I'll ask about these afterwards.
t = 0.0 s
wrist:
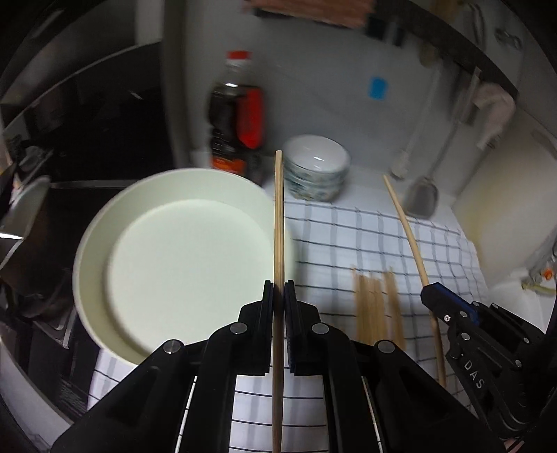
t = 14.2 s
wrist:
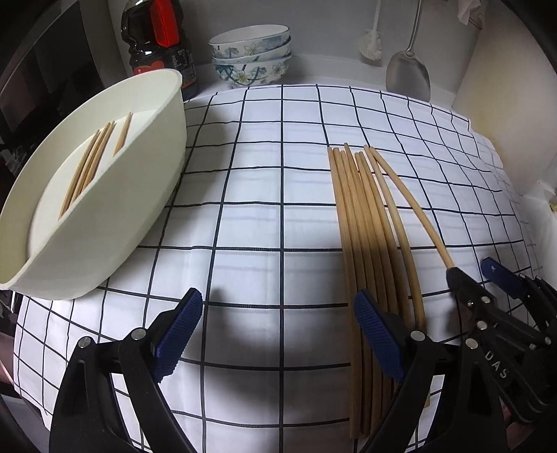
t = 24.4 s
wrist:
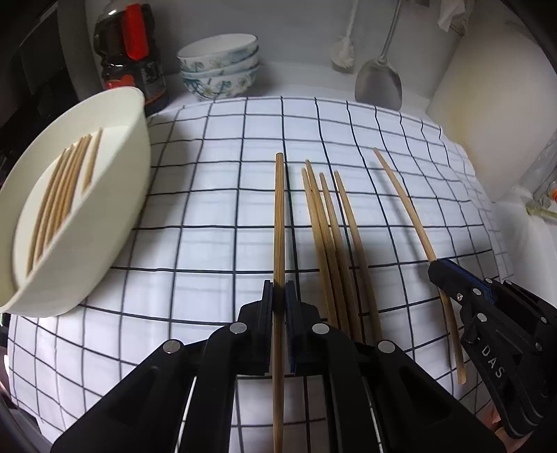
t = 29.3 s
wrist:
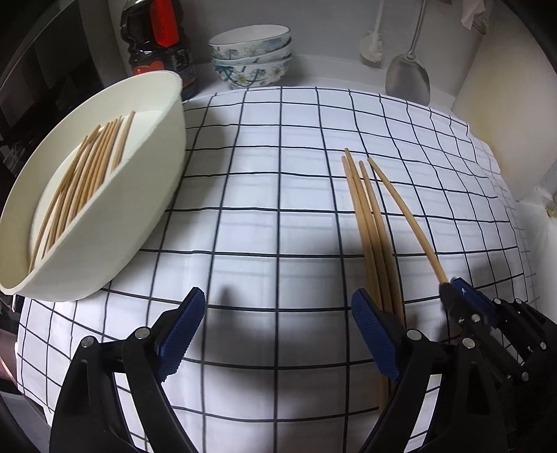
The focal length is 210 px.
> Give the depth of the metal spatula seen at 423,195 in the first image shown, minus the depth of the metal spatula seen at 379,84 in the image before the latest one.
12.5 cm
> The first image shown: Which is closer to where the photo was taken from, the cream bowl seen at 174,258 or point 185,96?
The cream bowl seen at 174,258
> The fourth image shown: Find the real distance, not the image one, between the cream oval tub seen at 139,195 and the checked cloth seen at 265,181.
10.8 cm
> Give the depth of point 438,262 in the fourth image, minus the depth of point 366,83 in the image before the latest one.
-10.3 cm
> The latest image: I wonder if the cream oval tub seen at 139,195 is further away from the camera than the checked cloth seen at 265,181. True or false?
False
